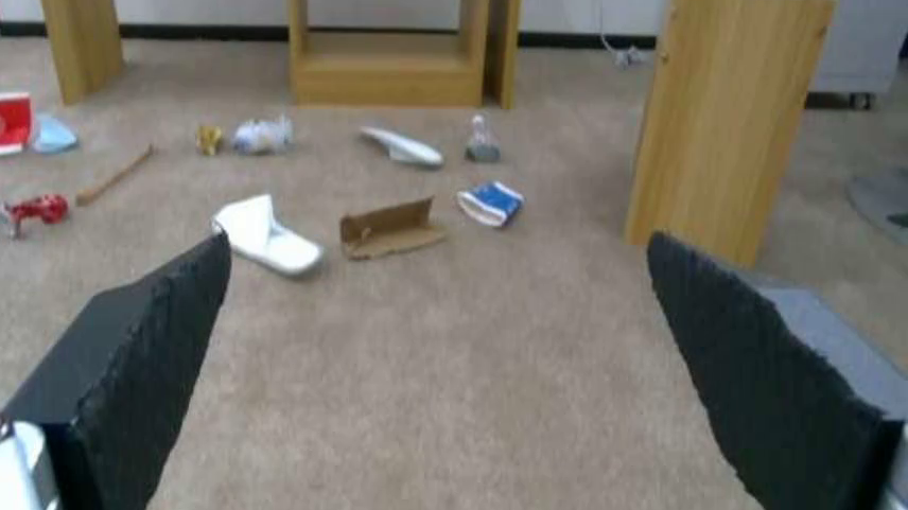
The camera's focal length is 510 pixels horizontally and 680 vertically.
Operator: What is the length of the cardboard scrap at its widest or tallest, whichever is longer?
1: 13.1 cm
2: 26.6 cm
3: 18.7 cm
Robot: 3: 18.7 cm
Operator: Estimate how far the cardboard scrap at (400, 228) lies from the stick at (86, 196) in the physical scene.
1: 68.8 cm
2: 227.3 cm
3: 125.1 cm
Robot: 1: 68.8 cm
